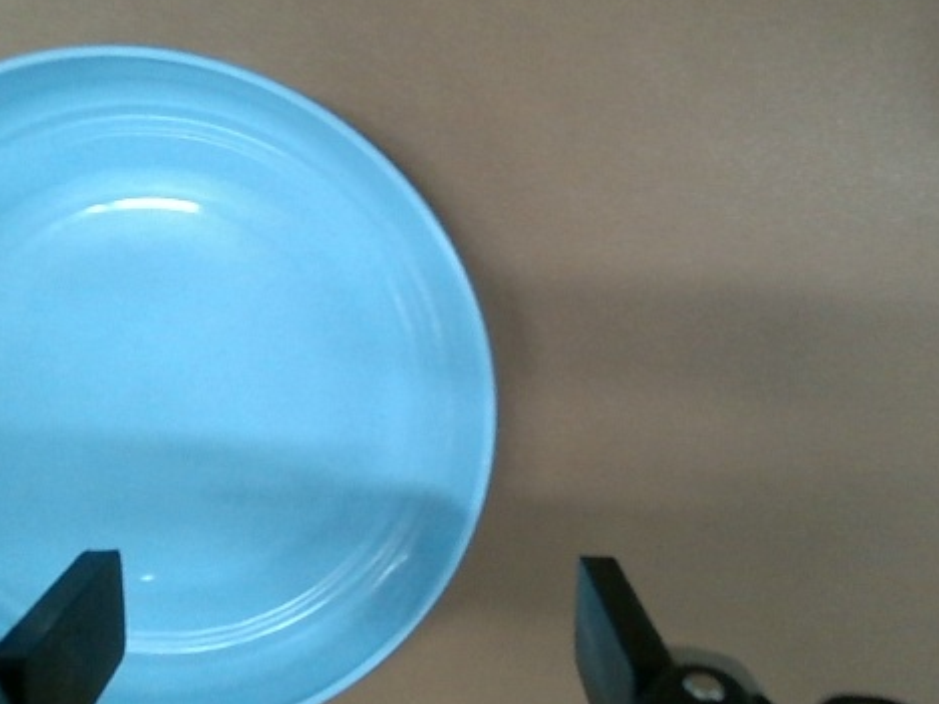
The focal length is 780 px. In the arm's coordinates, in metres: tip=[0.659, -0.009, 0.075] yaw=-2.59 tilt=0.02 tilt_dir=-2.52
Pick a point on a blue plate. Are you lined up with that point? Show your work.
Blue plate: pixel (111, 297)
Spot straight below the gripper: (365, 466)
Gap right in the image ~ -0.073 m
Gap up in the image ~ 0.051 m
Image right, in the arm's axes = (cos(yaw), sin(yaw)) = (cos(-2.59), sin(-2.59)) = (-0.852, -0.524)
Image up, in the arm's axes = (-sin(yaw), cos(yaw)) = (0.524, -0.852)
Move = gap right * image right + gap up * image up = -0.073 * (-0.852, -0.524) + 0.051 * (0.524, -0.852) = (0.089, -0.005) m
New position = tip + move = (0.659, -0.009) + (0.089, -0.005) = (0.748, -0.014) m
Distance to move = sqrt(0.089**2 + (-0.005)**2) = 0.089 m
Lined up (within 0.02 m)? 0.089 >= 0.02, so no
